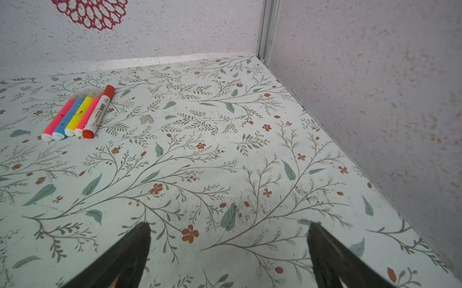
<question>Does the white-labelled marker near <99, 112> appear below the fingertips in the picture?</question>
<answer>Nope</answer>
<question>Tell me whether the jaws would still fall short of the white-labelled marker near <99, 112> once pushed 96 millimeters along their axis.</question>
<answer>Yep</answer>
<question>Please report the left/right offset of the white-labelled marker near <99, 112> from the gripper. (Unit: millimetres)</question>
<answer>244 millimeters left</answer>
